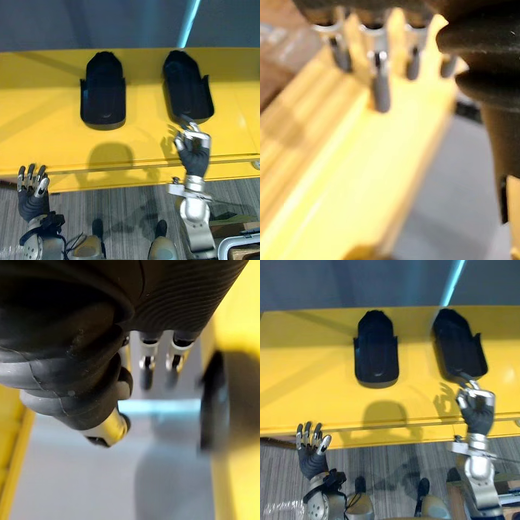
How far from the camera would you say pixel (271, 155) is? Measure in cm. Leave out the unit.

11.4

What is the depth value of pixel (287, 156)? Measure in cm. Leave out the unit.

11.3

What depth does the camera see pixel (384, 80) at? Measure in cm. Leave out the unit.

12.5

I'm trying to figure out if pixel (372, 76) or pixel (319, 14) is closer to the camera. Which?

pixel (319, 14)

